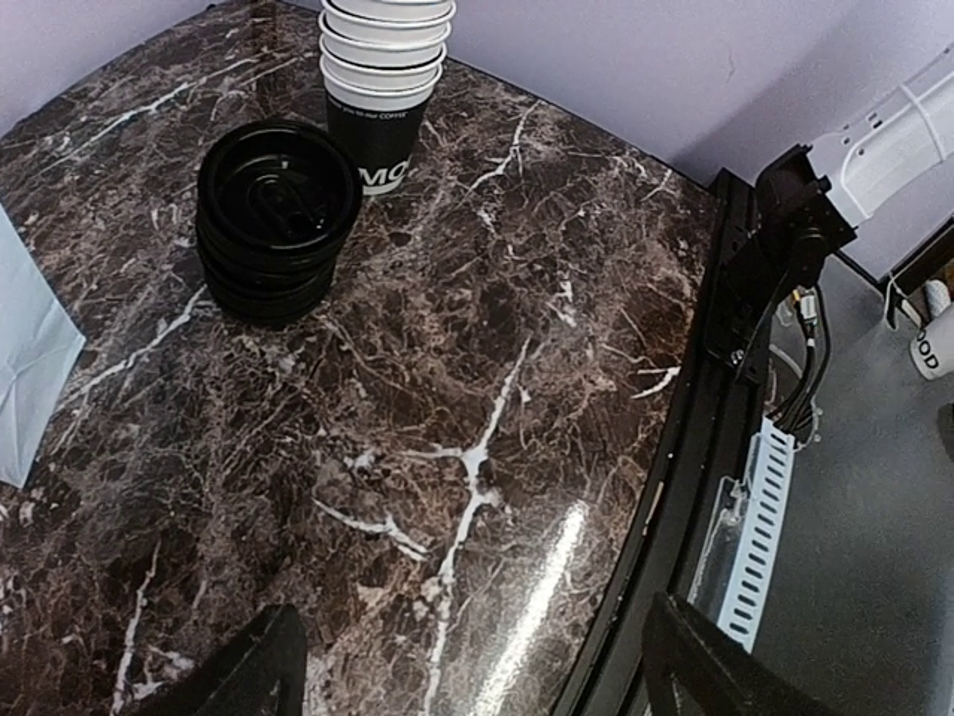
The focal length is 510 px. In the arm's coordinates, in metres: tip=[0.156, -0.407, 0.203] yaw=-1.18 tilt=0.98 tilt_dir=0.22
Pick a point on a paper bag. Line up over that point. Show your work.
Paper bag: at (21, 358)
Going straight down, the gripper lands at: (392, 633)
Error right in the image ≈ -0.233 m
Error up in the image ≈ 0.112 m
Image right, in the arm's axes = (cos(yaw), sin(yaw)) = (cos(-1.18), sin(-1.18)) = (0.381, -0.925)
Image up, in the arm's axes = (-sin(yaw), cos(yaw)) = (0.925, 0.381)
Move = error right × image right + error up × image up = -0.233 × (0.381, -0.925) + 0.112 × (0.925, 0.381) = (0.015, 0.258) m
Goal = tip + move = (0.156, -0.407) + (0.015, 0.258) = (0.171, -0.149) m
Length of the move = √(0.015² + 0.258²) = 0.258 m
Lined up before moving (within 0.02 m)? 0.258 ≥ 0.02, so no
